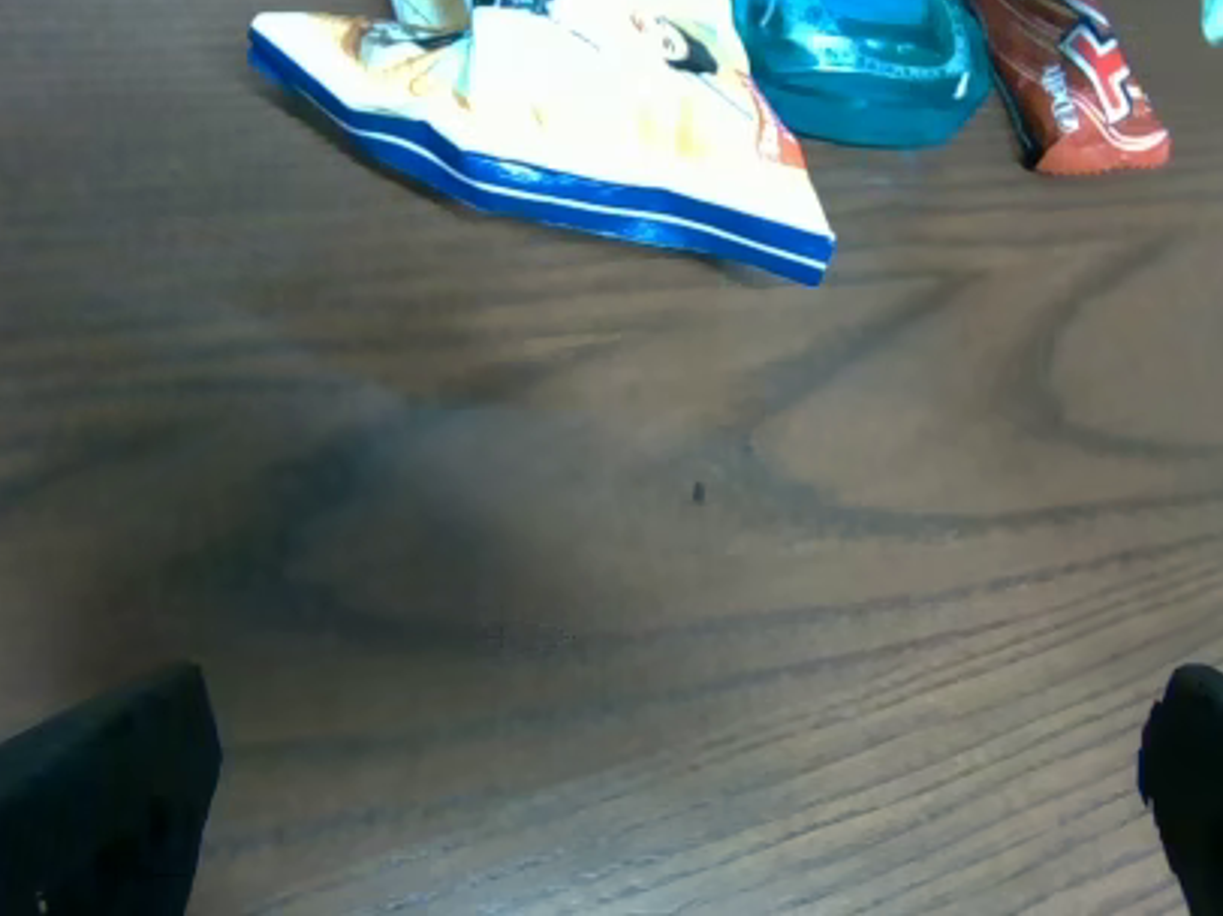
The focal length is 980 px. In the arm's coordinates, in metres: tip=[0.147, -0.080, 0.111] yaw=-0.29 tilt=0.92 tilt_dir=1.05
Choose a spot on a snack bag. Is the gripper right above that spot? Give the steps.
Snack bag: pixel (552, 97)
Going straight down, the gripper lands at: (498, 776)
Gap right in the picture ~ -0.007 m (measured parallel to the ground, though from here the point appears right of the landing spot)
Gap up in the picture ~ 0.126 m
Picture right, in the arm's axes = (cos(yaw), sin(yaw)) = (cos(-0.29), sin(-0.29)) = (0.958, -0.286)
Picture up, in the arm's axes = (-sin(yaw), cos(yaw)) = (0.286, 0.958)
Move = gap right * picture right + gap up * picture up = -0.007 * (0.958, -0.286) + 0.126 * (0.286, 0.958) = (0.029, 0.123) m
New position = tip + move = (0.147, -0.080) + (0.029, 0.123) = (0.176, 0.043) m
Length of the move = sqrt(0.029**2 + 0.123**2) = 0.126 m
Lined up (within 0.02 m)? 0.126 >= 0.02, so no
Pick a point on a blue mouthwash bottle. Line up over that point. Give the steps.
Blue mouthwash bottle: pixel (860, 28)
Going straight down, the gripper lands at: (498, 776)
Gap right in the picture ~ 0.080 m
Gap up in the picture ~ 0.194 m
Picture right, in the arm's axes = (cos(yaw), sin(yaw)) = (cos(-0.29), sin(-0.29)) = (0.958, -0.286)
Picture up, in the arm's axes = (-sin(yaw), cos(yaw)) = (0.286, 0.958)
Move = gap right * picture right + gap up * picture up = 0.080 * (0.958, -0.286) + 0.194 * (0.286, 0.958) = (0.132, 0.163) m
New position = tip + move = (0.147, -0.080) + (0.132, 0.163) = (0.279, 0.083) m
Length of the move = sqrt(0.132**2 + 0.163**2) = 0.210 m
Already lined up (within 0.02 m)? 0.210 >= 0.02, so no
